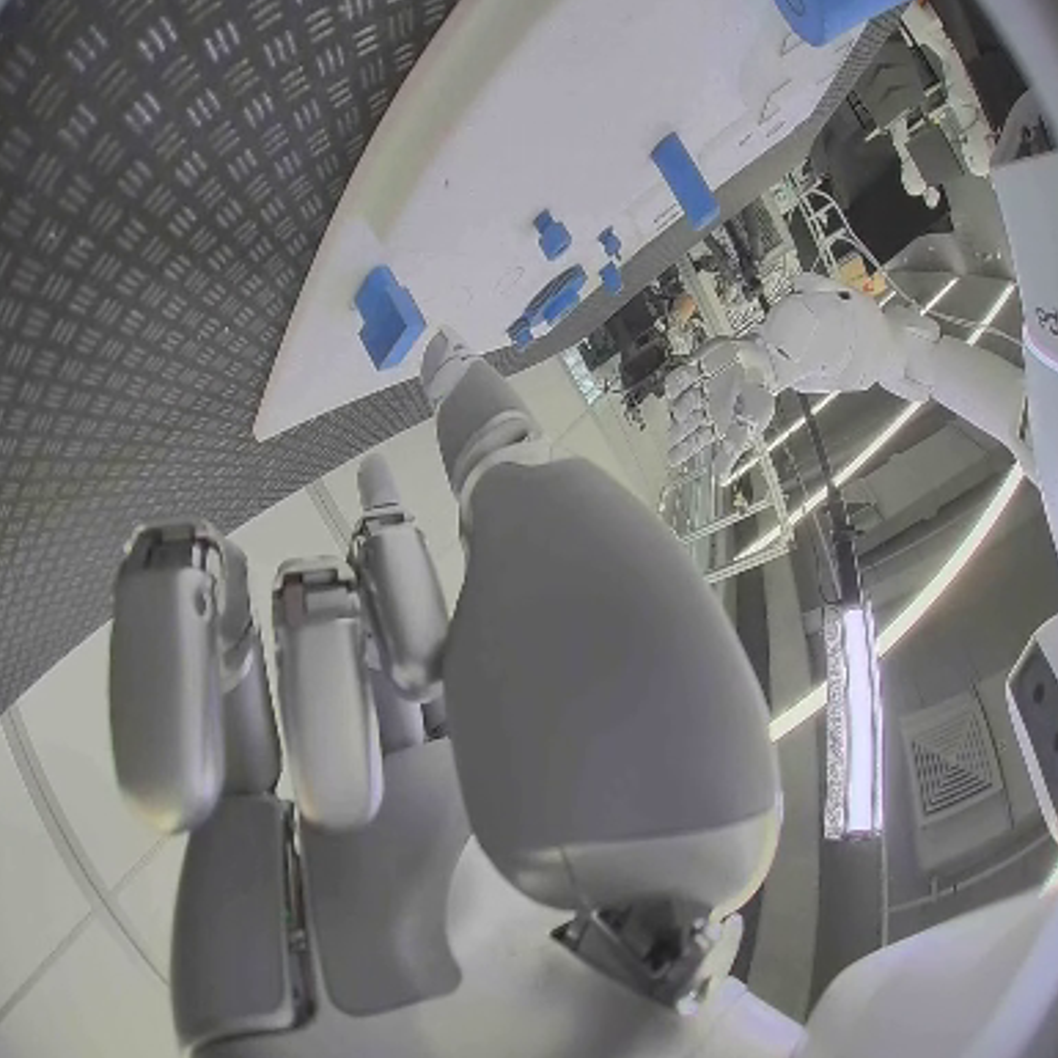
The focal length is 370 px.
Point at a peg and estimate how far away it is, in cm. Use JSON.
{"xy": [391, 311], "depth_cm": 12.2}
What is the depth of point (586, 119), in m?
0.094
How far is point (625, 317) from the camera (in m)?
1.777
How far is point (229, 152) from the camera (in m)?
0.055
